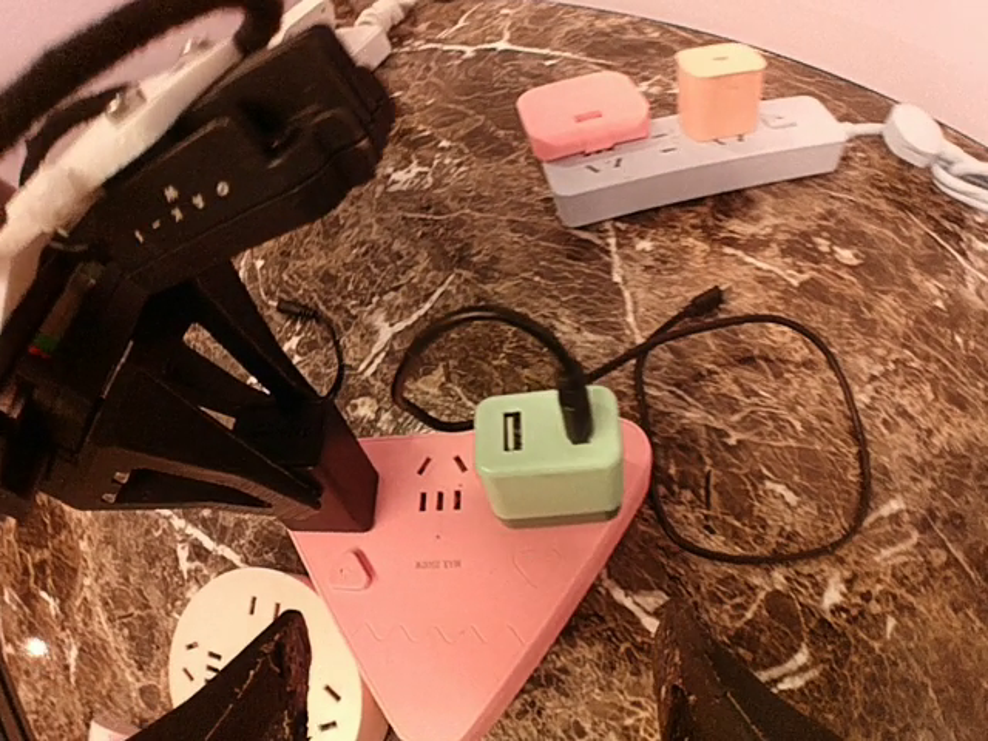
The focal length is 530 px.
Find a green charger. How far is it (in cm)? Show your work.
Location: (544, 479)
Opposite edges: (476, 465), (622, 451)
Size in the image = √((622 − 476)² + (465 − 451)²) = 147 px
Actual size ≈ 3.8 cm
Distance from the camera = focal length × actual size ÷ size in the image = 530 × 3.8 ÷ 147 = 13.7 cm
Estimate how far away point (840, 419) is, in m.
0.19
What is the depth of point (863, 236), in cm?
22.3
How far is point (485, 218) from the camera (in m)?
0.29
